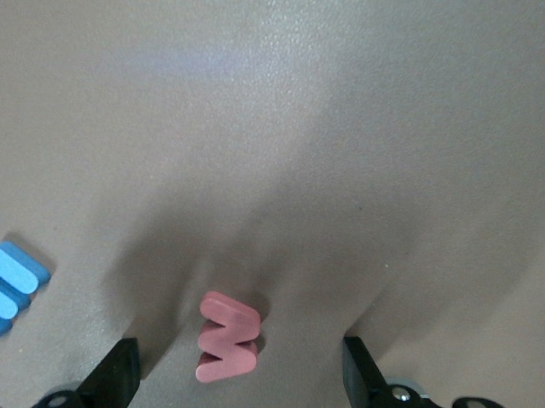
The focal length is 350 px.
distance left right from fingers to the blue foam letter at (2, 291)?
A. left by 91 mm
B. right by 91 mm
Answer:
A. left by 91 mm
